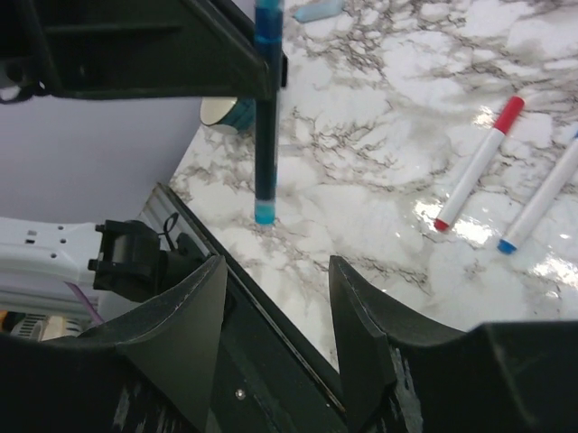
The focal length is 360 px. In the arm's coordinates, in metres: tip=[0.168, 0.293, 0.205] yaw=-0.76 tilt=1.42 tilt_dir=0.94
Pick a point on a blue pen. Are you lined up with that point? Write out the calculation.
Blue pen: pixel (264, 191)
Spot straight below the gripper: (446, 330)
Offset right in the image ≈ 0.006 m (measured in the arm's xy plane; from this camera angle, the point appears left of the landing spot)
Offset up in the image ≈ 0.027 m
Image right, in the arm's axes = (cos(yaw), sin(yaw)) = (cos(-0.76), sin(-0.76)) = (0.725, -0.689)
Image up, in the arm's axes = (-sin(yaw), cos(yaw)) = (0.689, 0.725)
Move = offset right × image right + offset up × image up = 0.006 × (0.725, -0.689) + 0.027 × (0.689, 0.725) = (0.023, 0.015) m
New position = tip + move = (0.168, 0.293) + (0.023, 0.015) = (0.191, 0.308) m
Distance to move = √(0.023² + 0.015²) = 0.027 m
Lined up (within 0.02 m)? 0.027 ≥ 0.02, so no
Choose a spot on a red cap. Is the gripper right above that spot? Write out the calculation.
Red cap: pixel (515, 105)
Spot straight below the gripper: (446, 330)
Offset right in the image ≈ 0.097 m
Offset up in the image ≈ 0.160 m
Image right, in the arm's axes = (cos(yaw), sin(yaw)) = (cos(-0.76), sin(-0.76)) = (0.725, -0.689)
Image up, in the arm's axes = (-sin(yaw), cos(yaw)) = (0.689, 0.725)
Move = offset right × image right + offset up × image up = 0.097 × (0.725, -0.689) + 0.160 × (0.689, 0.725) = (0.181, 0.049) m
New position = tip + move = (0.168, 0.293) + (0.181, 0.049) = (0.349, 0.342) m
Distance to move = √(0.181² + 0.049²) = 0.188 m
Lined up (within 0.02 m)? 0.188 ≥ 0.02, so no
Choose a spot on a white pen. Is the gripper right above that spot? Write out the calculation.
White pen: pixel (486, 151)
Spot straight below the gripper: (446, 330)
Offset right in the image ≈ 0.067 m
Offset up in the image ≈ 0.131 m
Image right, in the arm's axes = (cos(yaw), sin(yaw)) = (cos(-0.76), sin(-0.76)) = (0.725, -0.689)
Image up, in the arm's axes = (-sin(yaw), cos(yaw)) = (0.689, 0.725)
Move = offset right × image right + offset up × image up = 0.067 × (0.725, -0.689) + 0.131 × (0.689, 0.725) = (0.139, 0.049) m
New position = tip + move = (0.168, 0.293) + (0.139, 0.049) = (0.307, 0.342) m
Distance to move = √(0.139² + 0.049²) = 0.147 m
Lined up (within 0.02 m)? 0.147 ≥ 0.02, so no
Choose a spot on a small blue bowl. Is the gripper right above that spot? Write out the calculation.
Small blue bowl: pixel (229, 116)
Spot straight below the gripper: (446, 330)
Offset right in the image ≈ -0.209 m
Offset up in the image ≈ 0.311 m
Image right, in the arm's axes = (cos(yaw), sin(yaw)) = (cos(-0.76), sin(-0.76)) = (0.725, -0.689)
Image up, in the arm's axes = (-sin(yaw), cos(yaw)) = (0.689, 0.725)
Move = offset right × image right + offset up × image up = -0.209 × (0.725, -0.689) + 0.311 × (0.689, 0.725) = (0.063, 0.369) m
New position = tip + move = (0.168, 0.293) + (0.063, 0.369) = (0.231, 0.662) m
Distance to move = √(0.063² + 0.369²) = 0.374 m
Lined up (within 0.02 m)? 0.374 ≥ 0.02, so no
